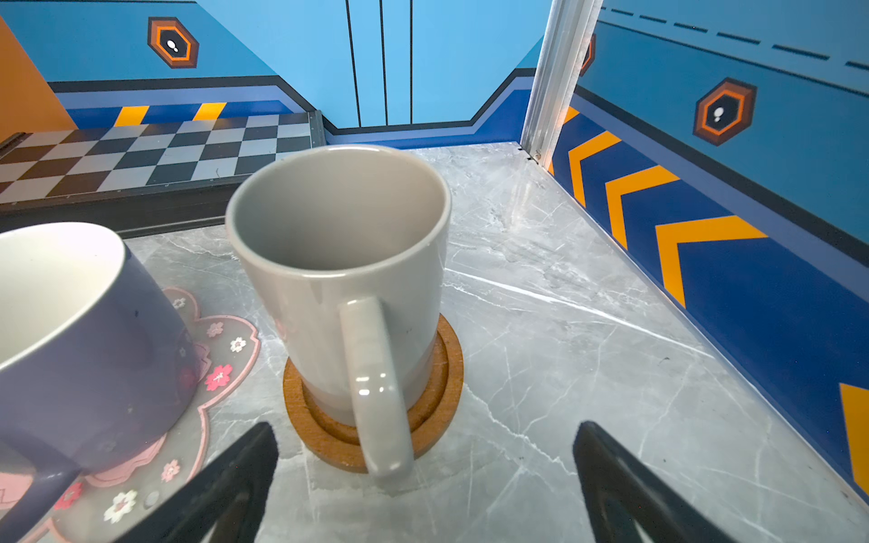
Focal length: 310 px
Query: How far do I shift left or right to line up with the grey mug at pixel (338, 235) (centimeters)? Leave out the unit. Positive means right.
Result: -4.3
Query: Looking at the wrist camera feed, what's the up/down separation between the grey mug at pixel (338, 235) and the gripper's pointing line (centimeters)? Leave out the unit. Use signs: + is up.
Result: 2.7
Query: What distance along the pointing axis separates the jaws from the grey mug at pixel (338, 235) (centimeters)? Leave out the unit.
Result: 9.0
